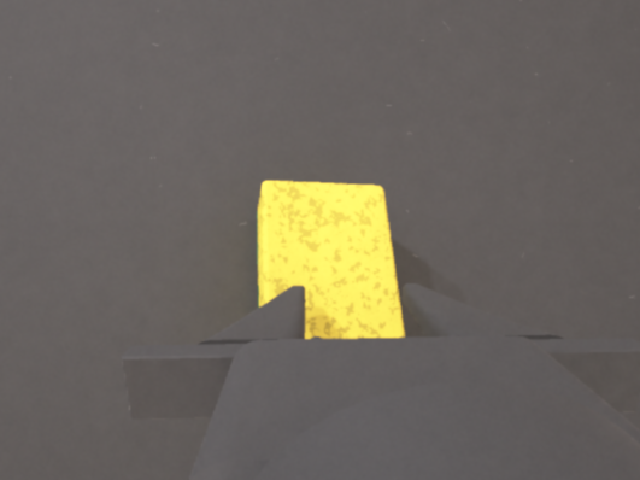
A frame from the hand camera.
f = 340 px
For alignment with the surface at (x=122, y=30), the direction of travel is left.
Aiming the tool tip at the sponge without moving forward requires 0.9 centimetres left and 1.0 centimetres up.
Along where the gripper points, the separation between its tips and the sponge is 1.9 centimetres.
